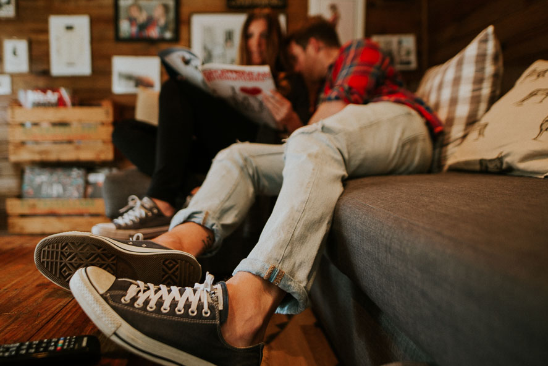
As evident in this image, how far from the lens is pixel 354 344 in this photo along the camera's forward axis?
69 centimetres

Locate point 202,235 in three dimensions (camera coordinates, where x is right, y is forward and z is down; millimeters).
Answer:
(-174, 794, 124)

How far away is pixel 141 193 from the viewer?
124 centimetres

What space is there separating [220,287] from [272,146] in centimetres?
53

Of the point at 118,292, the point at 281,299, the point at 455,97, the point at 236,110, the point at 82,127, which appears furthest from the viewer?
the point at 82,127

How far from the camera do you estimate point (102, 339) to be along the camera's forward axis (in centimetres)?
48

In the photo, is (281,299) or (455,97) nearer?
(281,299)

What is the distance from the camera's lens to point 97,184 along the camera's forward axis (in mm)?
1958

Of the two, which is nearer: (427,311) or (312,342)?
(427,311)

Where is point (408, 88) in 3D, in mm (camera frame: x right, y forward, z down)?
(802, 2051, -578)

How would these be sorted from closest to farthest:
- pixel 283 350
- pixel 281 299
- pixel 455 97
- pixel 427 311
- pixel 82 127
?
1. pixel 427 311
2. pixel 281 299
3. pixel 283 350
4. pixel 455 97
5. pixel 82 127

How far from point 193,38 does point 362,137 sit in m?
1.68

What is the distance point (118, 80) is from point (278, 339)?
1.87 meters

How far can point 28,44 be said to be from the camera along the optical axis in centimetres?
198

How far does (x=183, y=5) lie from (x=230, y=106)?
119cm

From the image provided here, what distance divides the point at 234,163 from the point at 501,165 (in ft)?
2.20

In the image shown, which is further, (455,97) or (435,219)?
(455,97)

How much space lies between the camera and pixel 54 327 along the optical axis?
483 mm

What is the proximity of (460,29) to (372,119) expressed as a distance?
145cm

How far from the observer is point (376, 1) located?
2.19m

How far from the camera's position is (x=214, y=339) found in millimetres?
489

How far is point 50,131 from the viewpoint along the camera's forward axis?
1.77 m

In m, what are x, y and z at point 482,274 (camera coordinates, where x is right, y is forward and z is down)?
(0.18, 0.32, 0.08)
